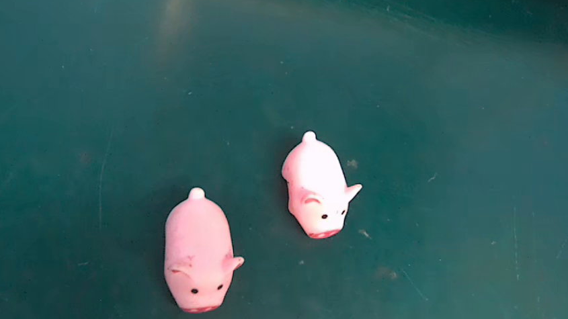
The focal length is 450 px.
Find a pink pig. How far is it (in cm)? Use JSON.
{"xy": [200, 267], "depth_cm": 19.2}
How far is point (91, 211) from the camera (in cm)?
20.9
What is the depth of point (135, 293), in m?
0.20
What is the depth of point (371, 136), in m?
0.28
